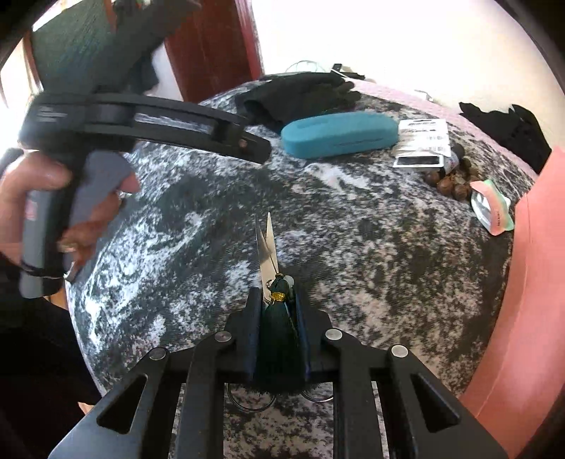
Distance from camera: which is greater, the mottled blanket at (371, 265) or point (218, 189)? Tell me briefly.
point (218, 189)

What depth does the camera see point (241, 177) at? Tell me briefly.
9.5 inches from the camera.

Tell me how far into the scene point (285, 158) sits, measured from the camera. Answer in a sentence.
I'd estimate 10.0 inches.

So is the dark green tassel further from the camera than 3 inches, would you say?
yes

